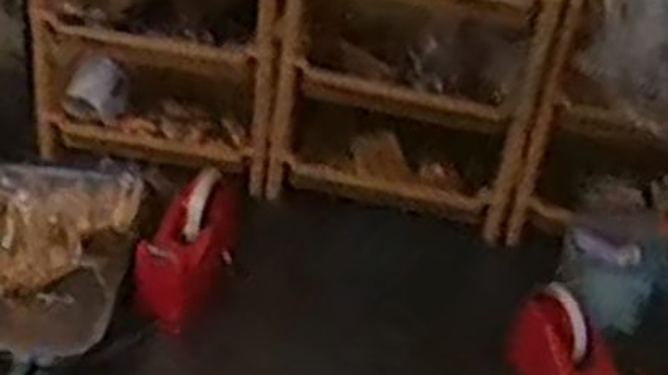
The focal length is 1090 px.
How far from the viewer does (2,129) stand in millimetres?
1716

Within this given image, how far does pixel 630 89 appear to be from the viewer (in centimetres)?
120.3

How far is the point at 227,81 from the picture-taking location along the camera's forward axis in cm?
131.0

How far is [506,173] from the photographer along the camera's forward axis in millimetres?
1403

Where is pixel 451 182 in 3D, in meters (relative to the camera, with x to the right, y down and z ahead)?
(0.148, -0.006, 1.390)

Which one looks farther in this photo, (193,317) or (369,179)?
(369,179)

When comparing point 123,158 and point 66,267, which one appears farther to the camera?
point 123,158

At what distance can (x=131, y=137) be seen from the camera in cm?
141.5

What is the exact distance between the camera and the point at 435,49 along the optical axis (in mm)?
1334

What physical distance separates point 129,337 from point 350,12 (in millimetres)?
451

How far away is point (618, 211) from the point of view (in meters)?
1.416

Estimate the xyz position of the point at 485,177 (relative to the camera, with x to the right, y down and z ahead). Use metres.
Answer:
(0.196, -0.013, 1.434)

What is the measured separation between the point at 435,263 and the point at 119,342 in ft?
1.451

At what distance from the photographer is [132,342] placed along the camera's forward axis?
1.147 m

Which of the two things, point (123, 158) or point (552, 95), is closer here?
point (552, 95)

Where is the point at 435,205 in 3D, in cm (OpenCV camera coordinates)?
(12.8, 2.2, 139.6)

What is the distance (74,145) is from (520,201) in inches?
22.74

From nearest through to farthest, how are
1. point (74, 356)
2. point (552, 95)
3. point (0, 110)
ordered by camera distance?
point (74, 356), point (552, 95), point (0, 110)

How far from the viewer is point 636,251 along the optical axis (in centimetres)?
127.7

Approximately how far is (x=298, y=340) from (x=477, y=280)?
0.280 m

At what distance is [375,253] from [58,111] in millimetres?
446

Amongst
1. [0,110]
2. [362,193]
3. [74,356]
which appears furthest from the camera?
[0,110]

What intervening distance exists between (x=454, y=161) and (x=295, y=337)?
0.337 meters
